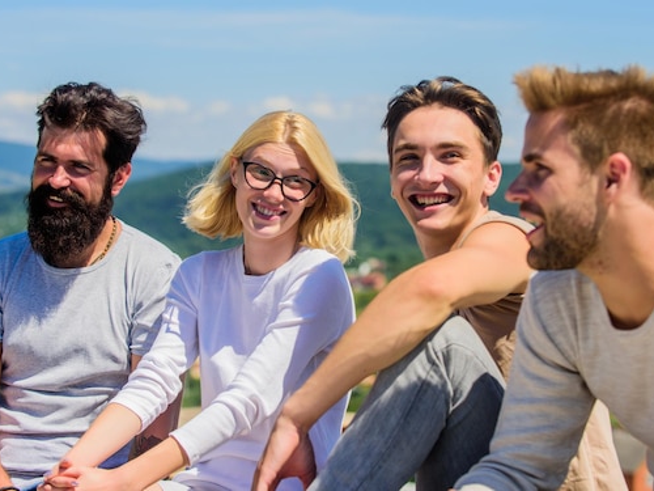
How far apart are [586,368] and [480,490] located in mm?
366

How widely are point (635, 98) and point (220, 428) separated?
1410mm

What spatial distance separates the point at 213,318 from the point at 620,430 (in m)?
3.73

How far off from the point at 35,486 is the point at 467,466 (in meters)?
1.34

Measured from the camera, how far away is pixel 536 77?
6.96ft

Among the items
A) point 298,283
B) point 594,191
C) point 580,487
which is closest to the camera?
point 594,191

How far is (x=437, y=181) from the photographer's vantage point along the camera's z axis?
2.84 m

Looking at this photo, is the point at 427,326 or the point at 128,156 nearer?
the point at 427,326

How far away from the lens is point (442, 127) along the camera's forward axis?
2.88 metres

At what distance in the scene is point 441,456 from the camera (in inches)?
99.3

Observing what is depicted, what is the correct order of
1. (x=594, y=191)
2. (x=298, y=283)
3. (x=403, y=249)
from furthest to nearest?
(x=403, y=249)
(x=298, y=283)
(x=594, y=191)

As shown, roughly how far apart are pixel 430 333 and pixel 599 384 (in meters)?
0.44

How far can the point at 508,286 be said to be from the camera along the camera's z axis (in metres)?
2.56

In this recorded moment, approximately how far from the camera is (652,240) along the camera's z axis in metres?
2.04

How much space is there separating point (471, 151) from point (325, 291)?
596 millimetres

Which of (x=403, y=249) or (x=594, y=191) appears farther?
(x=403, y=249)

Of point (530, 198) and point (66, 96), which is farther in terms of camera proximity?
point (66, 96)

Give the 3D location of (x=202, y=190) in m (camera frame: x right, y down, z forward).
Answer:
(-0.41, -0.18, 3.22)

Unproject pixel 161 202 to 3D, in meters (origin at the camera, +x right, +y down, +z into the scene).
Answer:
(-9.08, -2.37, 54.47)

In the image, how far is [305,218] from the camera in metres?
3.08

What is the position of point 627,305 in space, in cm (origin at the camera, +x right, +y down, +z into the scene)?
(64, 13, 211)

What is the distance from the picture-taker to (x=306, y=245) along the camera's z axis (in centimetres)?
306

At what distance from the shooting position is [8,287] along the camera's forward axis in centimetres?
320
